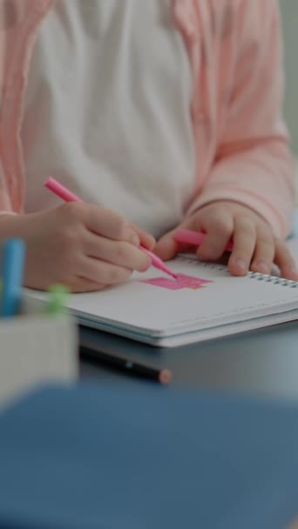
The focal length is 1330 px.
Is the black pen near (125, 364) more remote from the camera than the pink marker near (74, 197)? no
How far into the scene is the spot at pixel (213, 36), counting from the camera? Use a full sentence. Seen from the camera, the spot at pixel (213, 36) lies at a depth of 149.8 centimeters.
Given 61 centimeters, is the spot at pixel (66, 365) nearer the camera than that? no
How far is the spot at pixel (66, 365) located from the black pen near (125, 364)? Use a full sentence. The estimated distance from the black pen near (125, 364) to the spot at pixel (66, 365) is 16.3 centimeters.
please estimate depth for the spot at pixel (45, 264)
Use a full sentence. The camera sees the spot at pixel (45, 264) at a depth of 114.0 centimeters.
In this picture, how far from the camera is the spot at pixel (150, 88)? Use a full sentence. The z-distance from the camera to the spot at pixel (150, 88) is 144.5 centimeters.
